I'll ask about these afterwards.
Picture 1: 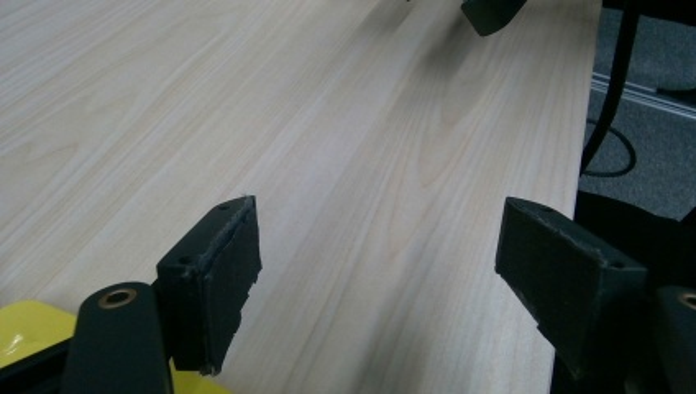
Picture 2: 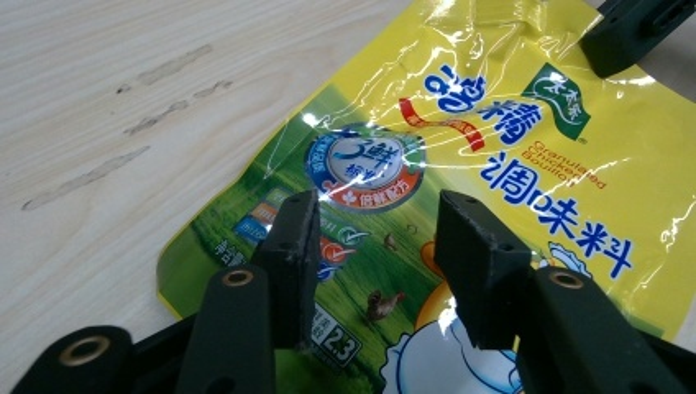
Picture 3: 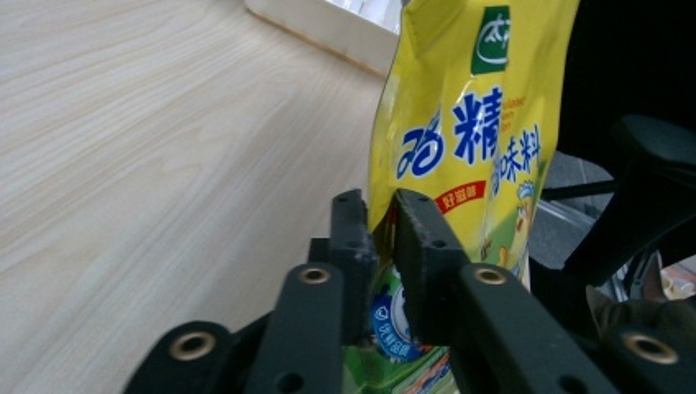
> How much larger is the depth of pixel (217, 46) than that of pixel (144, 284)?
15.9 cm.
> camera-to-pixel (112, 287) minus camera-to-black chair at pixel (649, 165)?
-18.9 cm.
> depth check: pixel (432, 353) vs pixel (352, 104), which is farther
Pixel (352, 104).
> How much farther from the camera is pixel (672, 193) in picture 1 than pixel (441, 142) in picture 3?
67.5 cm.
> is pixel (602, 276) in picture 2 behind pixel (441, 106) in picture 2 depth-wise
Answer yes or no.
No.
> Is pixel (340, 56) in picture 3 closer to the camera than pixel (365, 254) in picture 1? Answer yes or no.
No.
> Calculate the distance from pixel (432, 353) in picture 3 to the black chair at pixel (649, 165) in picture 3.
37.2 cm.
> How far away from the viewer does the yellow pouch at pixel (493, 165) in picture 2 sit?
14.6 cm.
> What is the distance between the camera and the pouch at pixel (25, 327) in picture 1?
11.6 cm.
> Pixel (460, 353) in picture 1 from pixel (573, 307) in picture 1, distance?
6.8 cm.
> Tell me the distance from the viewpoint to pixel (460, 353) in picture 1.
13.0 cm.
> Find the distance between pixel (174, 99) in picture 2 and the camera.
16.5 cm.
